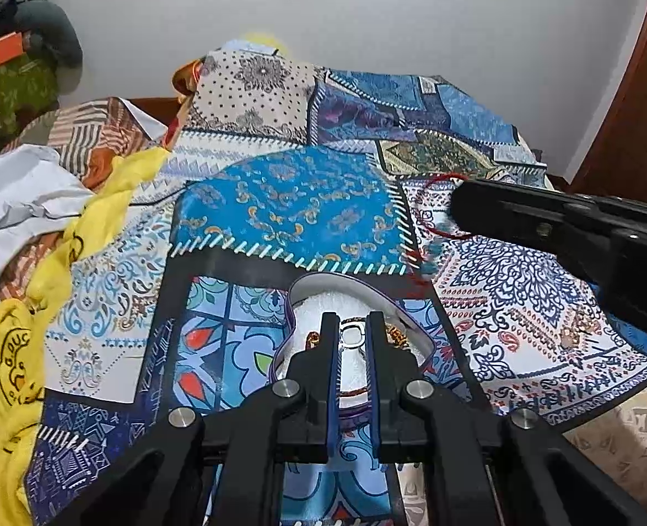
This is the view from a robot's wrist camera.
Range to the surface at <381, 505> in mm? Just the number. 146
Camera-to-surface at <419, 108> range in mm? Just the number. 733
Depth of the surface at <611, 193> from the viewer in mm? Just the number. 1482
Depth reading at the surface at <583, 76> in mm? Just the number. 1344
